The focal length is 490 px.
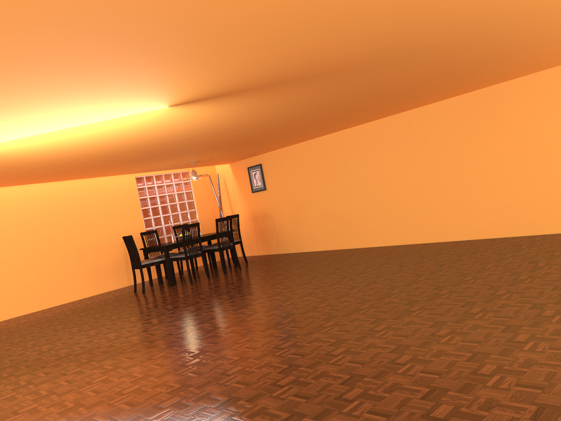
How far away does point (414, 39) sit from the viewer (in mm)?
2991

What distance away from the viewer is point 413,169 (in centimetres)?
626

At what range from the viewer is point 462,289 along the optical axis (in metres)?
3.59

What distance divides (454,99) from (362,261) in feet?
7.23

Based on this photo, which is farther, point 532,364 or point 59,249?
point 59,249

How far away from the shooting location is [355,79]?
3.82 meters

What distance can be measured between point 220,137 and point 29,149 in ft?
6.65

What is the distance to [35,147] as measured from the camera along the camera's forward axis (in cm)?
411

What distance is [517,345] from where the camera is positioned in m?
2.32

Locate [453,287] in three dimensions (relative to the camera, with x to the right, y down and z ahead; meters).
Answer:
(1.31, 0.58, 3.68)

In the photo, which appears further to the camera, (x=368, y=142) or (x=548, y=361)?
(x=368, y=142)

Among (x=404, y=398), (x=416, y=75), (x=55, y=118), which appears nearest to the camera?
(x=404, y=398)

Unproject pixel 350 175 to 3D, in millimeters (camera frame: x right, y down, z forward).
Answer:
(1004, -508, 6980)

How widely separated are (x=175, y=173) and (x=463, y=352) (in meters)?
6.90

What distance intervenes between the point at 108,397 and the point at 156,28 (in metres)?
1.94

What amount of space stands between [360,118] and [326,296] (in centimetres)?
274

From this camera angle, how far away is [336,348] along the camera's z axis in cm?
278

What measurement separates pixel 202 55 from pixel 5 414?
7.40 feet

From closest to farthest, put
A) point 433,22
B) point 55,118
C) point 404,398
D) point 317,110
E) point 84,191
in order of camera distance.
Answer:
point 404,398 → point 433,22 → point 55,118 → point 317,110 → point 84,191

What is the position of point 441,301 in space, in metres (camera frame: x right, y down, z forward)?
(1.11, 0.63, 3.35)

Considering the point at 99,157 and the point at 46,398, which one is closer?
the point at 46,398

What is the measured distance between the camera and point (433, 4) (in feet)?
7.97

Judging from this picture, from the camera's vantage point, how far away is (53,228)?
23.0 ft
